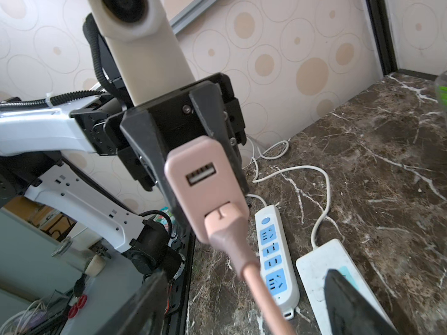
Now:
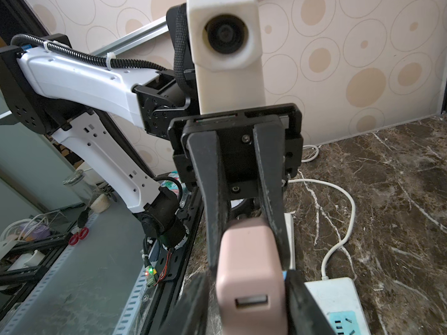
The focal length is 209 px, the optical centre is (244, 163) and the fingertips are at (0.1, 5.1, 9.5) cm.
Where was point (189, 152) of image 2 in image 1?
[126, 135]
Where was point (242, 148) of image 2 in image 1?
[185, 120]
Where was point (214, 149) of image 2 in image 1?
[149, 121]
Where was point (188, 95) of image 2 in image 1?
[124, 103]
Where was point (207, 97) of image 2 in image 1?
[133, 81]
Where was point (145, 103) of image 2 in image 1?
[85, 124]
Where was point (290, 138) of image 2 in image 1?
[227, 101]
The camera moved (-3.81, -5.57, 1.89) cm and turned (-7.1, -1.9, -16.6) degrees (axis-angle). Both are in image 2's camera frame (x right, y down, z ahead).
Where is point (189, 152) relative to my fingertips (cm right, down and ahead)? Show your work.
Match in image 1: (126, 135)
Lens distortion: small
Without the rotation = (126, 135) rotated by (7.1, 1.9, 16.6) degrees = (148, 77)
Shift in y = 77 - 152 = -75 px
Pixels from centre = 77 - 163 = -86 px
Depth = (focal length * move down - pixels from centre * move ahead) / shift = (209 * (-5.57) - (-86) * 1.89) / (-75) = (-1164.13 - (-162.54)) / (-75) = -1001.59 / (-75) = 13.4 cm
Right of the camera = (x - centre x) * depth / focal length = (189 - 244) * 13.4 / 209 = -3.5 cm
Down from the camera = (y - centre y) * depth / focal length = (152 - 163) * 13.4 / 209 = -0.7 cm
From the fingertips = (right, down, depth) - fingertips = (-3.5, -0.7, 13.4) - (0.1, 5.1, 9.5) = (-3.6, -5.8, 3.9) cm
Would closing now pinch that exact spot? no
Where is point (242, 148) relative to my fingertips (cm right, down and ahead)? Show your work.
Match in image 1: (185, 120)
Lens distortion: small
Without the rotation = (185, 120) rotated by (7.1, 1.9, 16.6) degrees = (209, 78)
Shift in y = 78 - 148 = -70 px
Pixels from centre = 78 - 163 = -85 px
Depth = (focal length * move down - pixels from centre * move ahead) / shift = (209 * (-5.57) - (-85) * 1.89) / (-70) = (-1164.13 - (-160.65)) / (-70) = -1003.48 / (-70) = 14.3 cm
Right of the camera = (x - centre x) * depth / focal length = (242 - 244) * 14.3 / 209 = -0.1 cm
Down from the camera = (y - centre y) * depth / focal length = (148 - 163) * 14.3 / 209 = -1.0 cm
From the fingertips = (right, down, depth) - fingertips = (-0.1, -1.0, 14.3) - (0.1, 5.1, 9.5) = (-0.2, -6.1, 4.8) cm
Would closing now pinch that exact spot? no
